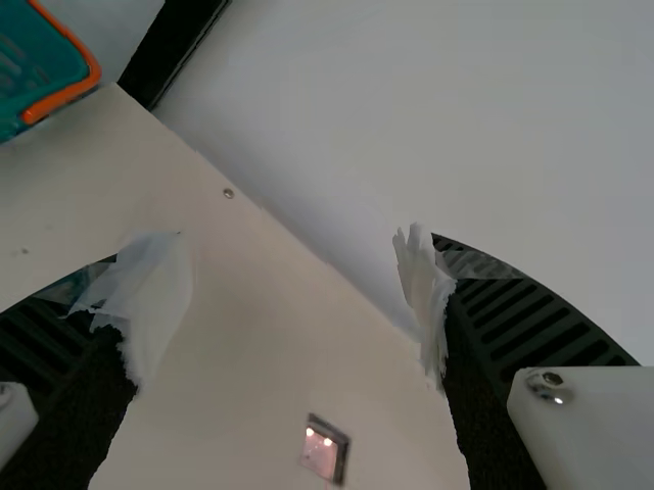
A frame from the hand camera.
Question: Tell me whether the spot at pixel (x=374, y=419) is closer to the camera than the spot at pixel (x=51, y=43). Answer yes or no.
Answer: no

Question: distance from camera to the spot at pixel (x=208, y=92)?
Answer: 48.0 centimetres

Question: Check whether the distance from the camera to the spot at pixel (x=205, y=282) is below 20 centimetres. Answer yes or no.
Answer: no

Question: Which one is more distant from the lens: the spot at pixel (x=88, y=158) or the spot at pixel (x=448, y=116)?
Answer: the spot at pixel (x=448, y=116)

